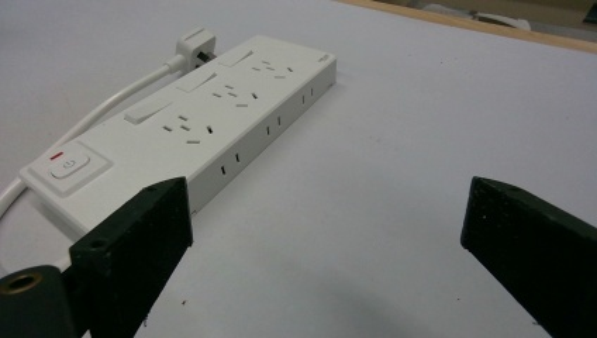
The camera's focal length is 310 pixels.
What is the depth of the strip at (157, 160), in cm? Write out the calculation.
True span ≈ 20.9 cm
Edge pixels: (61, 214), (336, 62)
Span in pixels = √((336 − 61)² + (214 − 62)²) = 314 px
Depth = focal length × true span ÷ span in pixels = 310 × 20.9 ÷ 314 = 20.6 cm
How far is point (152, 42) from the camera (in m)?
0.336
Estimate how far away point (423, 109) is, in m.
0.238
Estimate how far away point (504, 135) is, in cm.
21.4
